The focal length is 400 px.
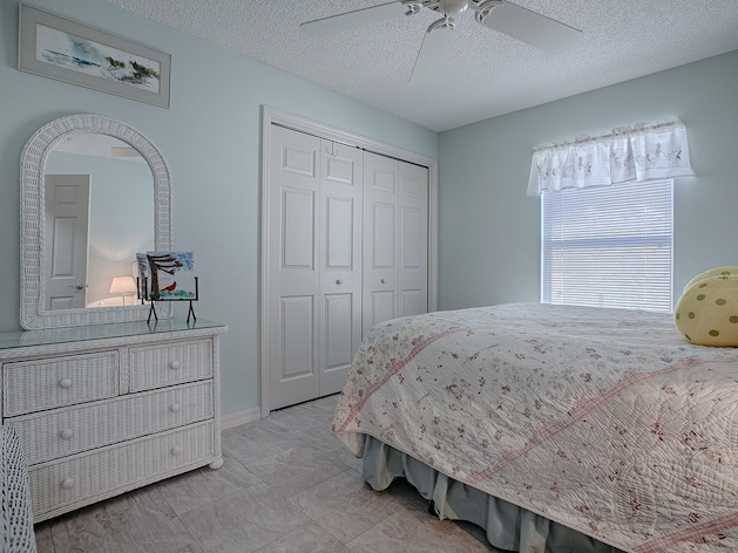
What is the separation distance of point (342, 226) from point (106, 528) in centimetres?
244

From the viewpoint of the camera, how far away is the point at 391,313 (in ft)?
12.6

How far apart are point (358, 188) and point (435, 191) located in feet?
3.52

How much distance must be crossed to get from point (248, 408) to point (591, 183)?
3.11 meters

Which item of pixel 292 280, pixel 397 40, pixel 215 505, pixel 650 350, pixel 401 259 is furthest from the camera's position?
pixel 401 259

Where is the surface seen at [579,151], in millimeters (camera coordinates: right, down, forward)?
(1699, -1011, 3239)

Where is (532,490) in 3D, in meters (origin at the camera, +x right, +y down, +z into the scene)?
(0.55, 0.72, 1.34)

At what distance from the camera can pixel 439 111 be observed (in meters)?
3.68

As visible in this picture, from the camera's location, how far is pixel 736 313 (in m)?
1.35

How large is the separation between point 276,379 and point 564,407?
2165mm

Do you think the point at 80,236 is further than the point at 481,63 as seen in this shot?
No

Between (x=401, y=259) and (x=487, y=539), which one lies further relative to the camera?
(x=401, y=259)

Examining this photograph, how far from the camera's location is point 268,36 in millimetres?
2477

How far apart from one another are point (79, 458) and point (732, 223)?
153 inches

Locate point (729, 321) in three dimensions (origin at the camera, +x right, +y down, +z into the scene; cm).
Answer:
(121, 15, 135)

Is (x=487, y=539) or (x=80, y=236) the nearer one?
(x=487, y=539)

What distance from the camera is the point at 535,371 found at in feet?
4.56

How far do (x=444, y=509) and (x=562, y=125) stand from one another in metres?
3.11

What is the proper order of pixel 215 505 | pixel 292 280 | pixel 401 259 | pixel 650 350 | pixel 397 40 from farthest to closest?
pixel 401 259 → pixel 292 280 → pixel 397 40 → pixel 215 505 → pixel 650 350

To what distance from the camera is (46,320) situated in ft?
6.42

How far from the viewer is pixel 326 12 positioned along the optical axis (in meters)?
2.22

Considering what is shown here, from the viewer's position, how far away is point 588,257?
327cm

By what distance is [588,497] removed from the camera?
1.22 meters
